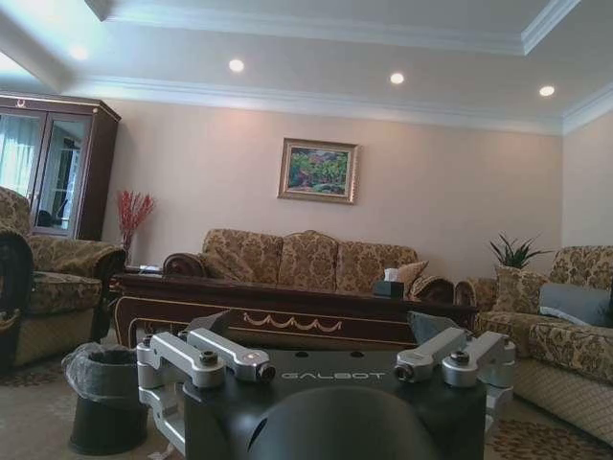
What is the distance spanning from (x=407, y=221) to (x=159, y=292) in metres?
2.767

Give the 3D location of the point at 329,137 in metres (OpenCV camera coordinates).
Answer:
(0.305, -1.013, 3.950)

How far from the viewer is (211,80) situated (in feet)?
12.769

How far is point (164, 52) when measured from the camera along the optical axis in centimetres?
344.4

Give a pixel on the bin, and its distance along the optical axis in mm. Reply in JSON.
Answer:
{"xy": [105, 398], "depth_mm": 1087}

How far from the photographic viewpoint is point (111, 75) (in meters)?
3.961

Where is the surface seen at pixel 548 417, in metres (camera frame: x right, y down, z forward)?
(1.183, 0.880, 1.769)

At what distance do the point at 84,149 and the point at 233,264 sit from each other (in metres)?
1.892

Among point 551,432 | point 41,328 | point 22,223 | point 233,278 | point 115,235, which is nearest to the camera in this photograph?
point 551,432

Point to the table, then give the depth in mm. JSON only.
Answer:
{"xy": [287, 308], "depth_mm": 1718}

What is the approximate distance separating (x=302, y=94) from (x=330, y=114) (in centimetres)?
37.0

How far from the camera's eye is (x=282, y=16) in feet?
9.798

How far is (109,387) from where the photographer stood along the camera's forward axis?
43.32 inches

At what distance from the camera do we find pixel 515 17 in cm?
276.6

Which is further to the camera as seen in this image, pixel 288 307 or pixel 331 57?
pixel 331 57

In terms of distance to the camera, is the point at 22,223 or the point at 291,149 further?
the point at 291,149

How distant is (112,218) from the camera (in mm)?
3864

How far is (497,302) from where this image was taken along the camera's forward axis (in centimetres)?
242.0

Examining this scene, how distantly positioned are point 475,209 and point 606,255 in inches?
64.03
